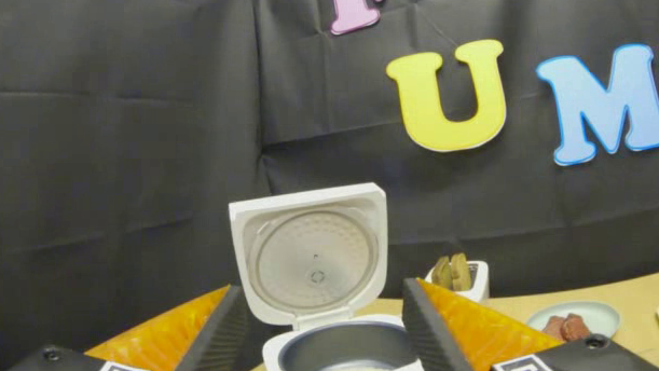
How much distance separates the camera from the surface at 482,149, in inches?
35.2 inches, roughly.
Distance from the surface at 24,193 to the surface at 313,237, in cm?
roughly 70.6 centimetres
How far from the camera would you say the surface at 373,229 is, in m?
0.573 metres or so.
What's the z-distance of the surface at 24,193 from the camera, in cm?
Approximately 59.0 centimetres.
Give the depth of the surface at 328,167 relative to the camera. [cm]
Roughly 114.9 centimetres from the viewpoint.
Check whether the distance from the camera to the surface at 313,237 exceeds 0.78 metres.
no
